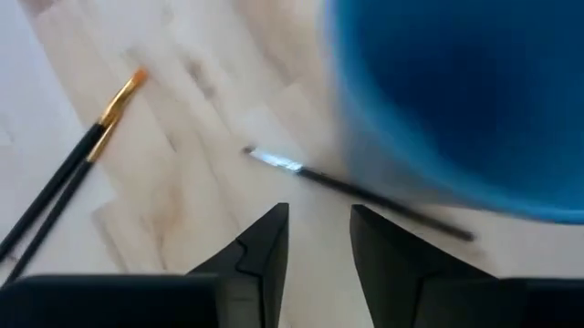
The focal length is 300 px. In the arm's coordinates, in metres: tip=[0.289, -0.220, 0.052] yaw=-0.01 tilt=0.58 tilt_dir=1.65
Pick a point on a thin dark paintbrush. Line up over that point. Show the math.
Thin dark paintbrush: pixel (356, 192)
Spot straight below the gripper: (316, 220)
Offset right in the picture ≈ 0.023 m
Offset up in the picture ≈ 0.016 m
Picture right, in the arm's axes = (cos(yaw), sin(yaw)) = (cos(-0.01), sin(-0.01)) = (1.000, -0.010)
Picture up, in the arm's axes = (-sin(yaw), cos(yaw)) = (0.010, 1.000)
Move = offset right × picture right + offset up × picture up = 0.023 × (1.000, -0.010) + 0.016 × (0.010, 1.000) = (0.023, 0.016) m
Goal = tip + move = (0.289, -0.220) + (0.023, 0.016) = (0.312, -0.204) m
Distance to move = √(0.023² + 0.016²) = 0.028 m
Lined up before the move (within 0.02 m)? 0.028 ≥ 0.02, so no
